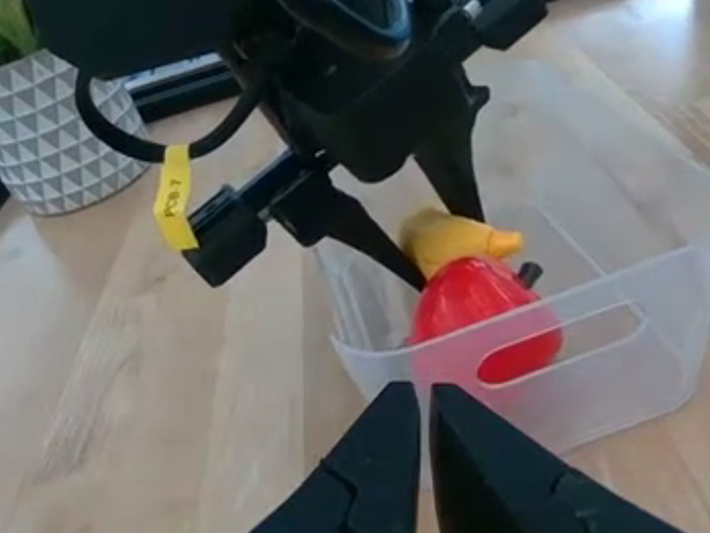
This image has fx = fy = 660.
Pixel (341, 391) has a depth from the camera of 0.298 meters.
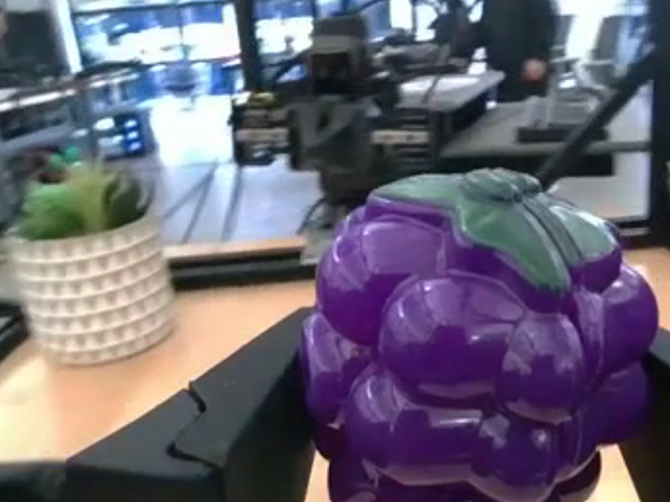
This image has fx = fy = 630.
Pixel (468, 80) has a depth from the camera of 1.312 meters.
